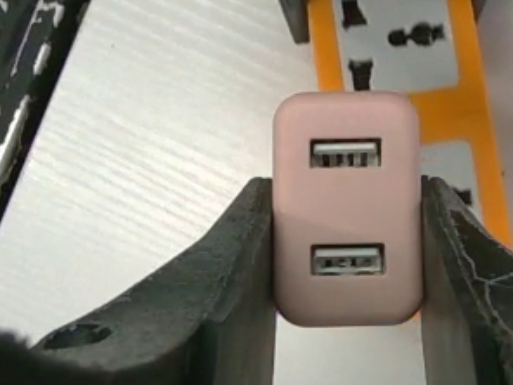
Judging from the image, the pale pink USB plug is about 4.0 centimetres long.
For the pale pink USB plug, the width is 2.5 centimetres.
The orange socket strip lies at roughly 22.6 centimetres from the camera.
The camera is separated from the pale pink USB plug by 12.8 centimetres.
